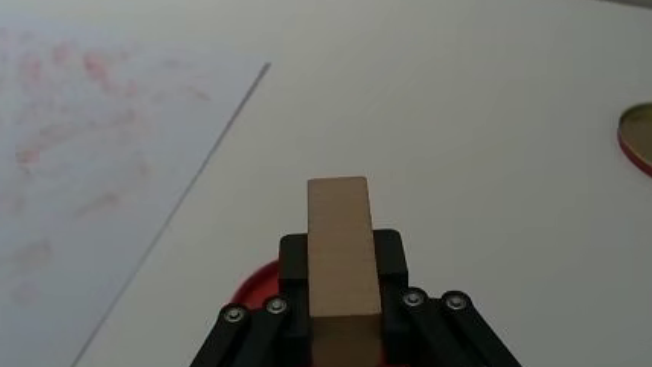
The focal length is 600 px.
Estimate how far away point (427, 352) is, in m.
0.132
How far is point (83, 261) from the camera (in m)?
0.223
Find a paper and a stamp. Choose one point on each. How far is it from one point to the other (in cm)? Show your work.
Paper: pixel (6, 174), depth ≈ 25.4 cm
Stamp: pixel (345, 262), depth ≈ 15.1 cm
Difference in the image plane ≈ 14.1 cm
Depth difference = 25.4 − 15.1 = 10.3 cm
Straight-line distance = √(difference in the image plane² + depth difference²) = √(14.1² + 10.3²) = 17.5 cm
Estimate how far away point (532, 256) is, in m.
0.239
